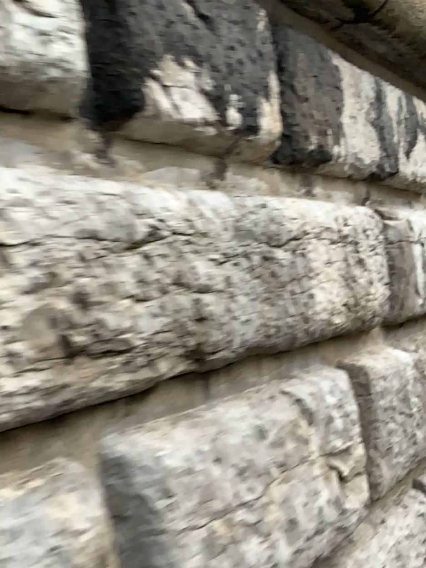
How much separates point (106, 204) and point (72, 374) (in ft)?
0.85

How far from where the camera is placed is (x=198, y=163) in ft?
4.85

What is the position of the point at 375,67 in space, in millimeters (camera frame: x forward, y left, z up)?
(2298, -512, 679)

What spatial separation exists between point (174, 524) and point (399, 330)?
1396 millimetres

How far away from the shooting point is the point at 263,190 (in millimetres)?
1651

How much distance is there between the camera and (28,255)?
942mm

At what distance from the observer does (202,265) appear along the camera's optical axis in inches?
50.1

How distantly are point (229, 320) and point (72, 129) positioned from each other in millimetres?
434

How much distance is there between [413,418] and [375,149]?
0.81 m

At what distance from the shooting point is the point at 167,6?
1.31 meters

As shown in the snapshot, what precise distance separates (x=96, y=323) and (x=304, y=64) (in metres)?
1.05

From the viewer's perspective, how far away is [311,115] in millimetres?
1818

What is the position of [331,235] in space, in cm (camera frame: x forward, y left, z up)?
(176, -29, 12)

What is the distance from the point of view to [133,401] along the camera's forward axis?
1.24 metres

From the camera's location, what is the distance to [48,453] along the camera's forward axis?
1.02 metres

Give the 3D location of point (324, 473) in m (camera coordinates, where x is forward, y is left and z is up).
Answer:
(1.58, -0.25, -0.42)

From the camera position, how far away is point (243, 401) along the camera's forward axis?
1.41 metres
